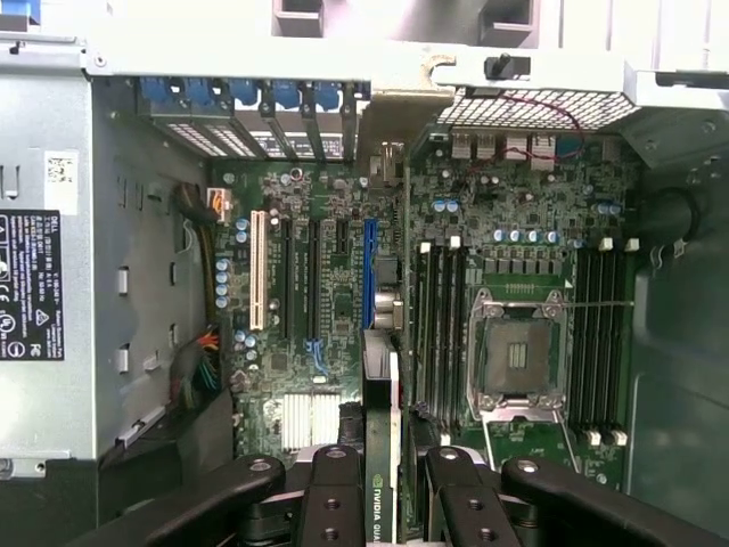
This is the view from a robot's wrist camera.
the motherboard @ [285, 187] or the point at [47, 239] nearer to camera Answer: point at [47, 239]
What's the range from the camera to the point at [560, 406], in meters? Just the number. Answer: 0.346
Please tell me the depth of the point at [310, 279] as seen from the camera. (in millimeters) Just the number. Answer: 336
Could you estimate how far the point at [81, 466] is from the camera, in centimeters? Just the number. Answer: 19.4
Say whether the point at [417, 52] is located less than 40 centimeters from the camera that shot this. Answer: yes
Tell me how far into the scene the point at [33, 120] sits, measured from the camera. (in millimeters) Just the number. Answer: 184
